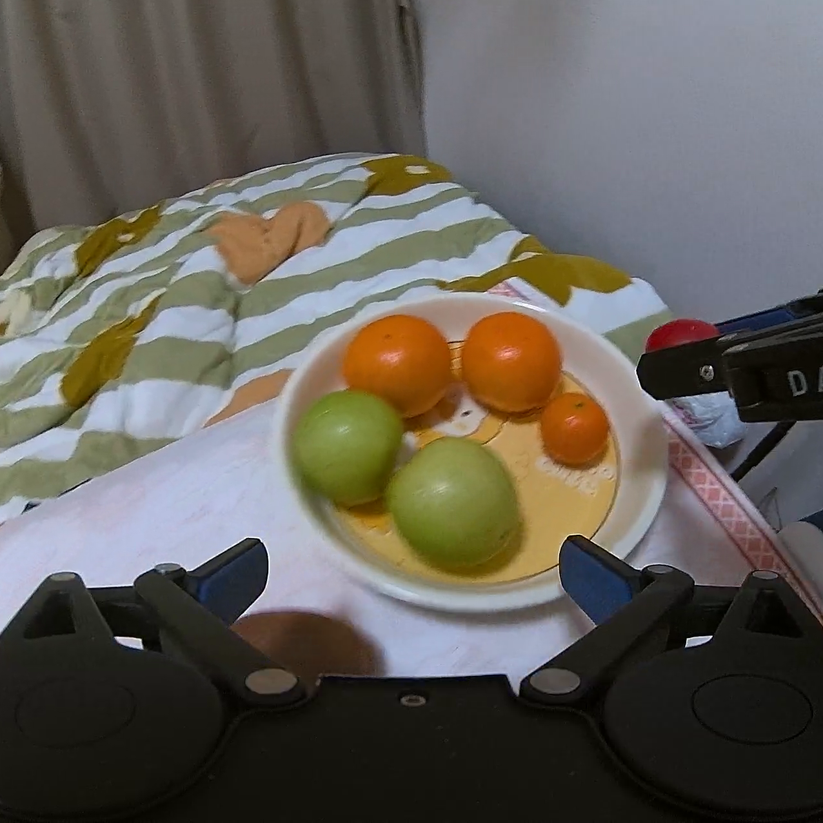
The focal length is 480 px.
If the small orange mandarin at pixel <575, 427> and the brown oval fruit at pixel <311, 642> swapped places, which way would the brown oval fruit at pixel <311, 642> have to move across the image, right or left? right
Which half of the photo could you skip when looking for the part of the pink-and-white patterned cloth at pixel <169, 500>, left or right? right
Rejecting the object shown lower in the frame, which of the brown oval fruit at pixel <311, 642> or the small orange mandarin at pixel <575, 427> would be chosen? the small orange mandarin
